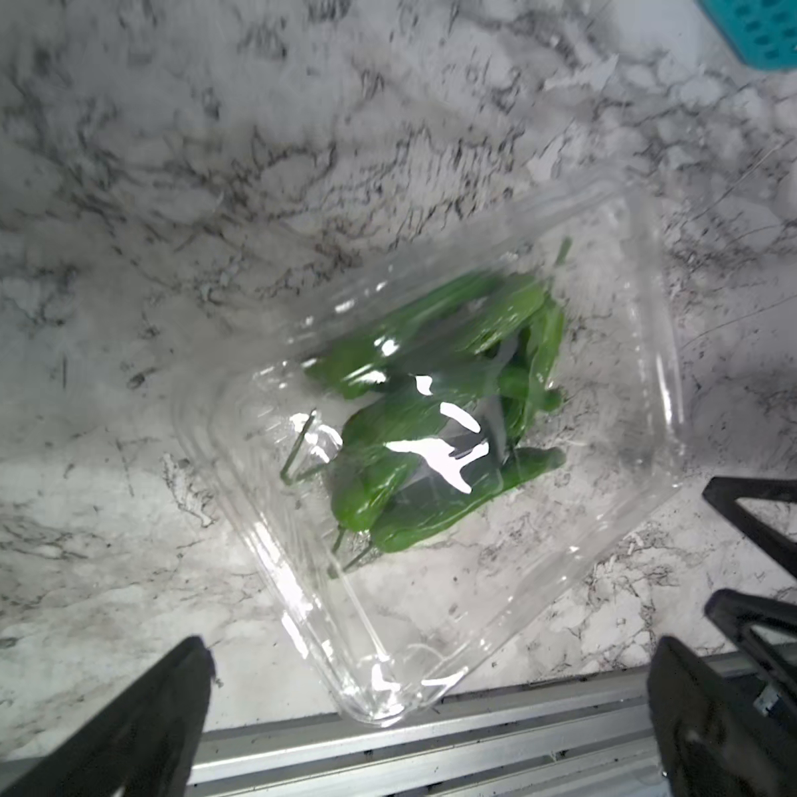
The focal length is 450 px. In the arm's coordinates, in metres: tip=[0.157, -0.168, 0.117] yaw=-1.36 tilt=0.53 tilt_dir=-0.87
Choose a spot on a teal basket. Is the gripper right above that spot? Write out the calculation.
Teal basket: at (785, 34)
Going straight down, the gripper lands at: (303, 480)
Offset right in the picture ≈ 0.239 m
Offset up in the picture ≈ 0.187 m
Picture right, in the arm's axes = (cos(yaw), sin(yaw)) = (cos(-1.36), sin(-1.36)) = (0.209, -0.978)
Picture up, in the arm's axes = (-sin(yaw), cos(yaw)) = (0.978, 0.209)
Move = offset right × picture right + offset up × picture up = 0.239 × (0.209, -0.978) + 0.187 × (0.978, 0.209) = (0.233, -0.195) m
Goal = tip + move = (0.157, -0.168) + (0.233, -0.195) = (0.390, -0.363) m
Distance to move = √(0.233² + (-0.195)²) = 0.304 m
Lined up (within 0.02 m)? 0.304 ≥ 0.02, so no
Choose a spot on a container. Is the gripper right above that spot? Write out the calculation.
Container: at (395, 621)
Going straight down, the gripper lands at: (303, 480)
Offset right in the picture ≈ 0.041 m
Offset up in the picture ≈ -0.077 m
Picture right, in the arm's axes = (cos(yaw), sin(yaw)) = (cos(-1.36), sin(-1.36)) = (0.209, -0.978)
Picture up, in the arm's axes = (-sin(yaw), cos(yaw)) = (0.978, 0.209)
Move = offset right × picture right + offset up × picture up = 0.041 × (0.209, -0.978) + (-0.077) × (0.978, 0.209) = (-0.067, -0.056) m
Goal = tip + move = (0.157, -0.168) + (-0.067, -0.056) = (0.090, -0.224) m
Distance to move = √((-0.067)² + (-0.056)²) = 0.087 m
Lined up (within 0.02 m)? 0.087 ≥ 0.02, so no
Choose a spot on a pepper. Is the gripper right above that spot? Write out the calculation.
Pepper: at (430, 505)
Going straight down, the gripper lands at: (303, 480)
Offset right in the picture ≈ 0.044 m
Offset up in the picture ≈ -0.007 m
Picture right, in the arm's axes = (cos(yaw), sin(yaw)) = (cos(-1.36), sin(-1.36)) = (0.209, -0.978)
Picture up, in the arm's axes = (-sin(yaw), cos(yaw)) = (0.978, 0.209)
Move = offset right × picture right + offset up × picture up = 0.044 × (0.209, -0.978) + (-0.007) × (0.978, 0.209) = (0.002, -0.044) m
Goal = tip + move = (0.157, -0.168) + (0.002, -0.044) = (0.159, -0.212) m
Distance to move = √(0.002² + (-0.044)²) = 0.044 m
Lined up (within 0.02 m)? 0.044 ≥ 0.02, so no
